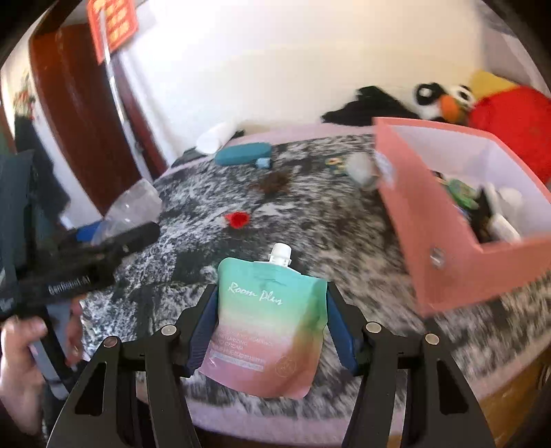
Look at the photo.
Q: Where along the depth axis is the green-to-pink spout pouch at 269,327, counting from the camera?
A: The green-to-pink spout pouch at 269,327 sits about 10.1cm away.
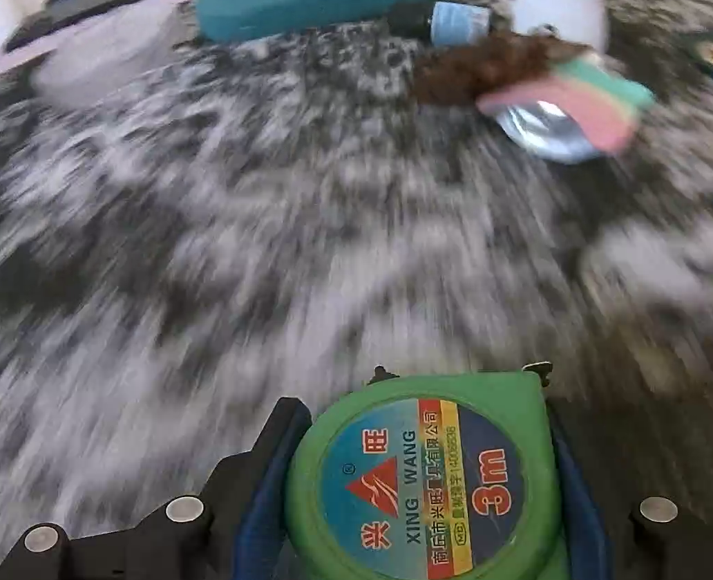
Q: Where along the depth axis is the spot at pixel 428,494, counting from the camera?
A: The spot at pixel 428,494 sits about 7.7cm away.
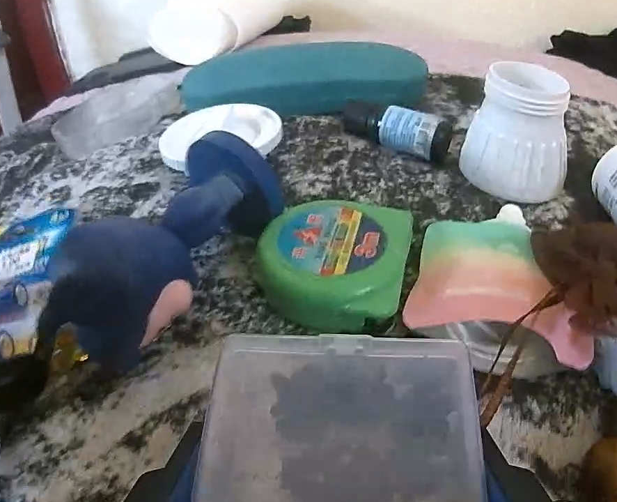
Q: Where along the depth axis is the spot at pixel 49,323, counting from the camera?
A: The spot at pixel 49,323 sits about 11.7cm away.
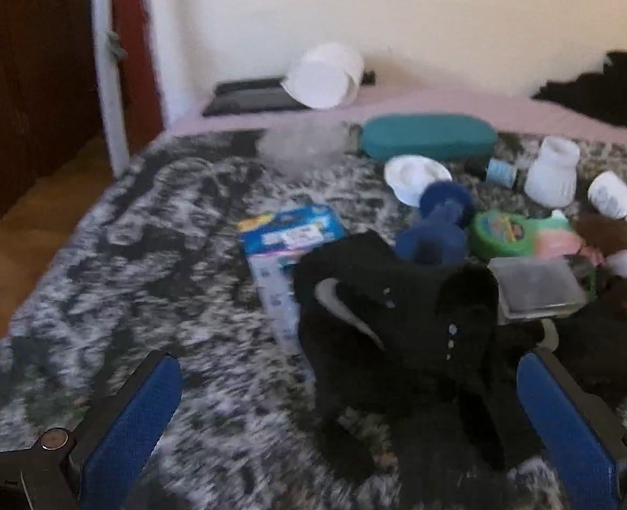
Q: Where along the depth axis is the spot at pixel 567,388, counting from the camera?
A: The spot at pixel 567,388 sits about 6.2cm away.
